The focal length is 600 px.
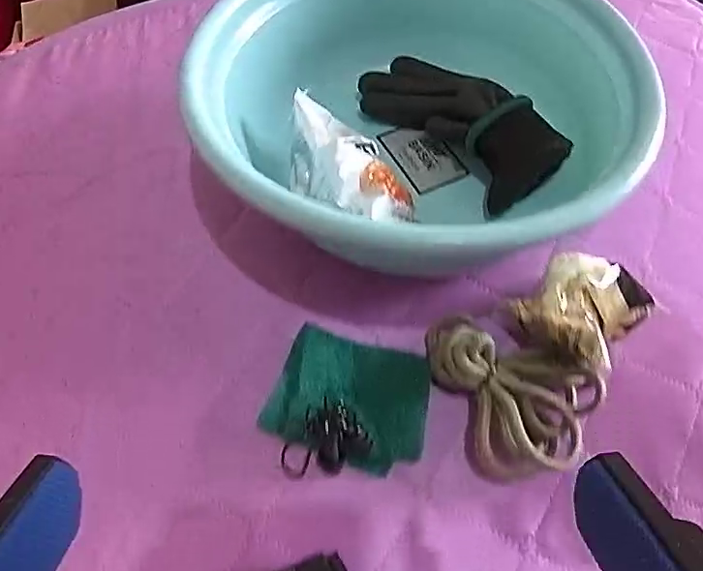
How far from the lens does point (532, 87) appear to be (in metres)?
0.394

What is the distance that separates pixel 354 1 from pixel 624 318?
11.00 inches

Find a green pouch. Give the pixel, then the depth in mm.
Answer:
(343, 393), 301 mm

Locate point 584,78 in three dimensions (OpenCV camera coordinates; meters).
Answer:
(0.152, -0.133, 0.349)

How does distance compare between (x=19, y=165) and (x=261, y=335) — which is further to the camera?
(x=19, y=165)

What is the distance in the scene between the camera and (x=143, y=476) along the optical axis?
0.286 meters

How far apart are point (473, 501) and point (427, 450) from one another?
36 millimetres

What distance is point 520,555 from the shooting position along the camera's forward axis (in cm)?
26.2

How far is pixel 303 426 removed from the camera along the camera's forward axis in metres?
0.284

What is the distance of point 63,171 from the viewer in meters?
0.391

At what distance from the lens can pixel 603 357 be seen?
276 millimetres

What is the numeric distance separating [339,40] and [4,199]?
0.887 feet

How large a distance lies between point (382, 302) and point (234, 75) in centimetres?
16.3

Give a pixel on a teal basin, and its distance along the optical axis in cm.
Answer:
(199, 104), 28.9 cm

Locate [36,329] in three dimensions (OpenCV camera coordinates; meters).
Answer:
(-0.192, 0.027, 0.327)

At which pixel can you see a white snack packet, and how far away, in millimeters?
(343, 161), 319 millimeters

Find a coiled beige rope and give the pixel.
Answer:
(518, 404)

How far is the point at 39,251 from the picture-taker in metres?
0.356

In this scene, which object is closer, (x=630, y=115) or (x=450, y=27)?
(x=630, y=115)

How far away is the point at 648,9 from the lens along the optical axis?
1.527ft

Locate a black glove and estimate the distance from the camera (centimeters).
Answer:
[458, 114], 36.0 centimeters

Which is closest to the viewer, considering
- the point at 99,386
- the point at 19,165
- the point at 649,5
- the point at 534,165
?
the point at 99,386
